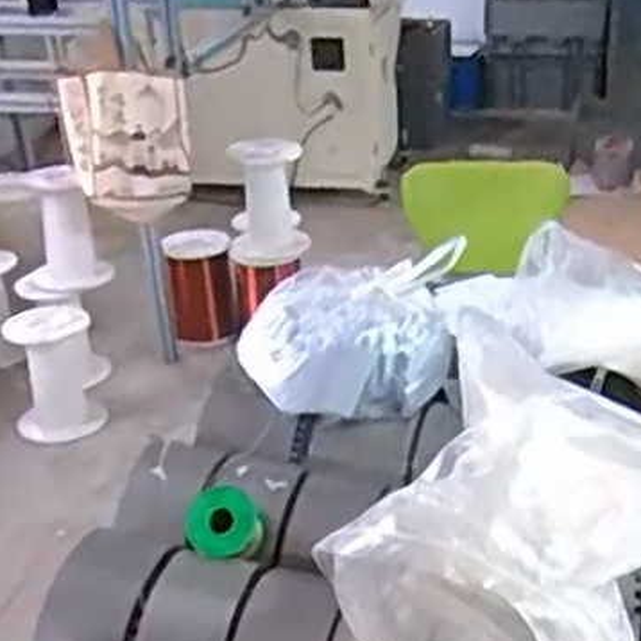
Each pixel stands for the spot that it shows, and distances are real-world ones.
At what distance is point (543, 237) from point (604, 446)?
37.2 centimetres

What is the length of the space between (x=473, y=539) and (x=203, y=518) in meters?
0.307

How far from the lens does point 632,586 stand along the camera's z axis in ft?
3.158

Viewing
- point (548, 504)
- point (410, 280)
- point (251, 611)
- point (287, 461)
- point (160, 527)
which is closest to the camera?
point (548, 504)

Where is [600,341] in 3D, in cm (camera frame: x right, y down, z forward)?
(28.6, 2.1, 114.0)

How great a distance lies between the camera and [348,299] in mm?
1243

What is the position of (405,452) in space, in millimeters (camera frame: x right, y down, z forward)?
(90, 139, 1191)

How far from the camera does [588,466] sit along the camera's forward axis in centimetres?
84.7

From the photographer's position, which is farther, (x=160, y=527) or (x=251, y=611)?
(x=160, y=527)

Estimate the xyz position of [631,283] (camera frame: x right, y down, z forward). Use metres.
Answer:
(0.321, -0.038, 1.154)

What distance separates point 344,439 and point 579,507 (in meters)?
0.383

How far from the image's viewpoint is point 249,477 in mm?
1102

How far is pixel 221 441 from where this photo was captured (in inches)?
45.90

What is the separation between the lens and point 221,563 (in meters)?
0.975

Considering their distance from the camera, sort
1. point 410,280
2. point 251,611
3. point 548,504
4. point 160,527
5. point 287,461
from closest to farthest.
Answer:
point 548,504, point 251,611, point 160,527, point 287,461, point 410,280

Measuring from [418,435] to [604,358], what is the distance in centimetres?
21.2

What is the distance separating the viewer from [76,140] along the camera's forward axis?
114.03 inches

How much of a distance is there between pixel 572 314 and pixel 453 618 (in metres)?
0.421

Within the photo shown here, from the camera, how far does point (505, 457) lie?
2.714ft

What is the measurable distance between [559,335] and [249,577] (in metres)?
0.417

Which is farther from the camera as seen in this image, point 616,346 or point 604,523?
point 616,346

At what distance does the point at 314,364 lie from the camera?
116.1 cm

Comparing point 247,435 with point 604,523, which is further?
point 247,435
